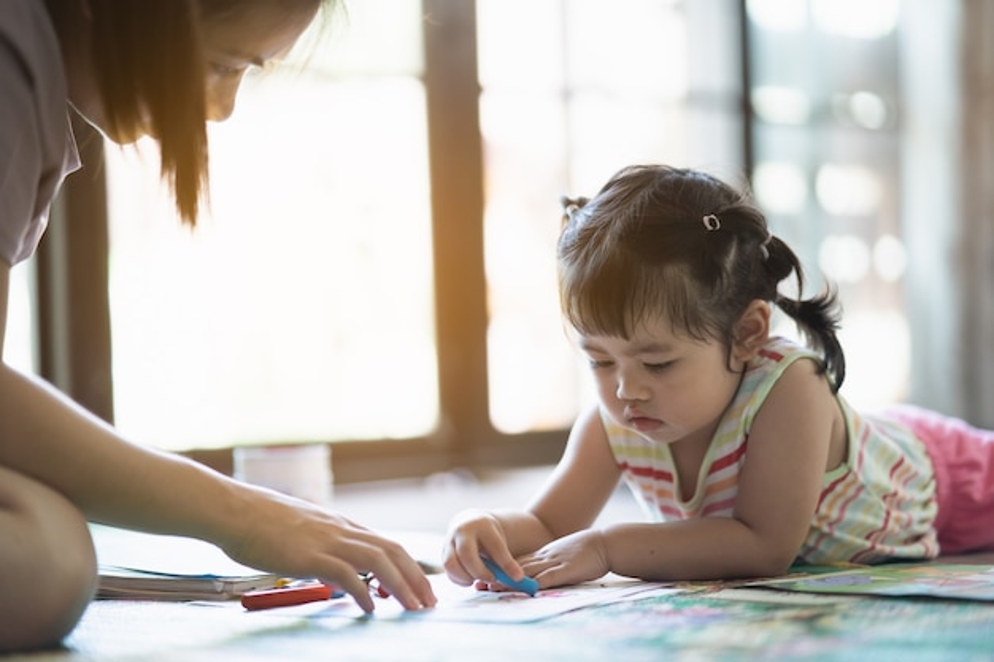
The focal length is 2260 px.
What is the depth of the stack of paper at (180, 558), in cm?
139.3
